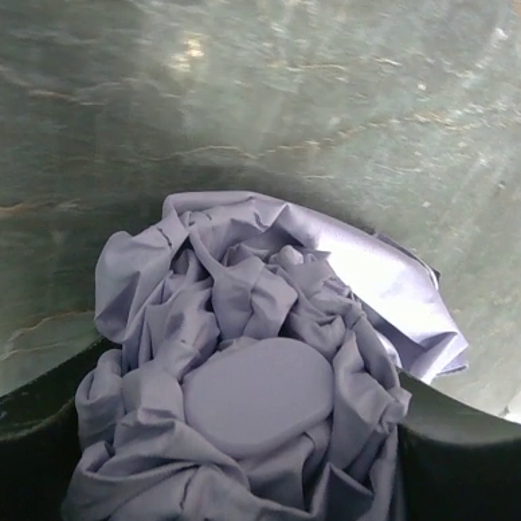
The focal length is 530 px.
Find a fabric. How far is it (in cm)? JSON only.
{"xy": [241, 269], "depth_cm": 10.5}
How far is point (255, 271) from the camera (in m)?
0.10
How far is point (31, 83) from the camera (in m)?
0.10
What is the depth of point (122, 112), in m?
0.11
